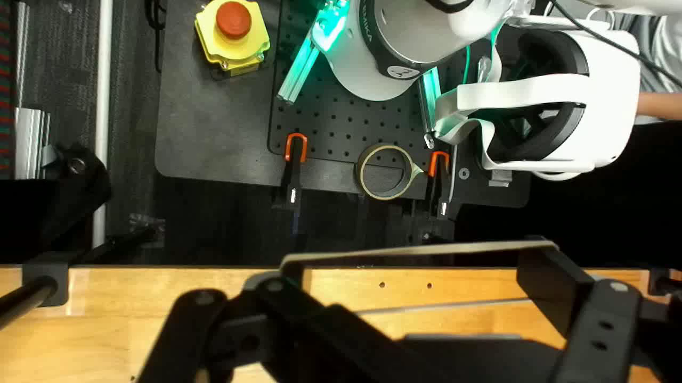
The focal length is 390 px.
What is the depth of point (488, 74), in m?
0.601
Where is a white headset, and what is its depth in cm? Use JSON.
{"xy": [612, 112], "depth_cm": 44.8}
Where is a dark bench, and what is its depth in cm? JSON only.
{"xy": [213, 132], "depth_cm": 52.4}
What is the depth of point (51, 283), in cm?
45.6
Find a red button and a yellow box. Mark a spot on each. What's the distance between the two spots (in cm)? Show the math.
Red button: pixel (234, 21), depth ≈ 46.6 cm
Yellow box: pixel (223, 47), depth ≈ 47.8 cm
Difference across the image ≈ 3.2 cm
Depth difference = 47.8 − 46.6 = 1.2 cm
Straight-line distance = √(difference across the image² + depth difference²) = √(3.2² + 1.2²) = 3.4 cm
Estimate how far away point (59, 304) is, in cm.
46.8
